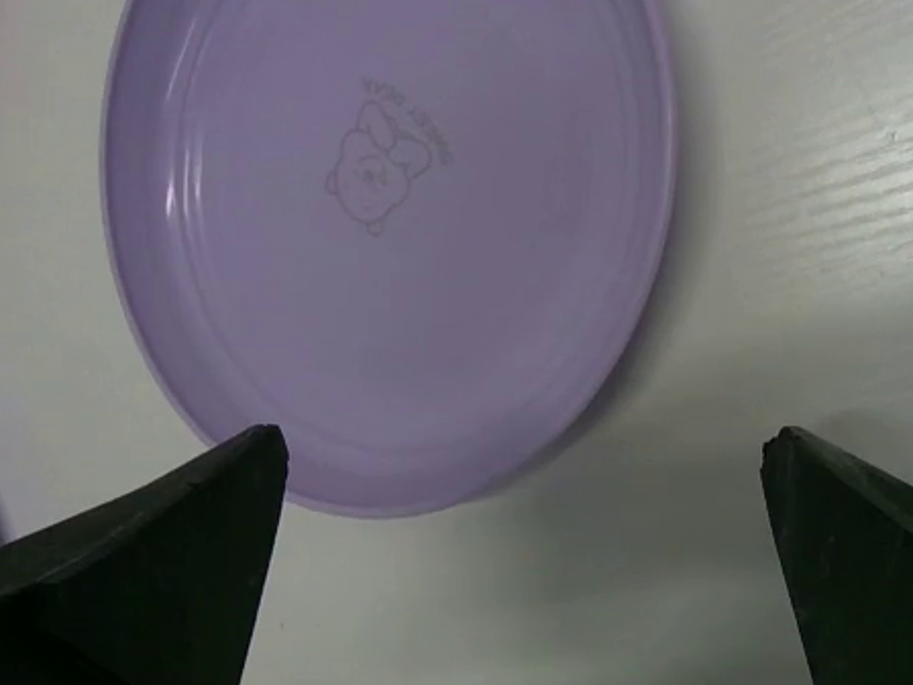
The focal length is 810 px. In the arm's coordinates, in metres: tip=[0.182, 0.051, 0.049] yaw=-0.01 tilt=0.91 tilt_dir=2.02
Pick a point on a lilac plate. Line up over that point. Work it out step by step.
Lilac plate: at (390, 160)
Spot straight below the gripper: (647, 394)
Gap right in the picture ≈ -0.080 m
Gap up in the picture ≈ 0.064 m
Picture right, in the arm's axes = (cos(yaw), sin(yaw)) = (cos(-0.01), sin(-0.01)) = (1.000, -0.010)
Picture up, in the arm's axes = (-sin(yaw), cos(yaw)) = (0.010, 1.000)
Move = gap right × picture right + gap up × picture up = -0.080 × (1.000, -0.010) + 0.064 × (0.010, 1.000) = (-0.079, 0.065) m
New position = tip + move = (0.182, 0.051) + (-0.079, 0.065) = (0.103, 0.116) m
Distance to move = √((-0.079)² + 0.065²) = 0.102 m
Lined up before the move (within 0.02 m)? 0.102 ≥ 0.02, so no
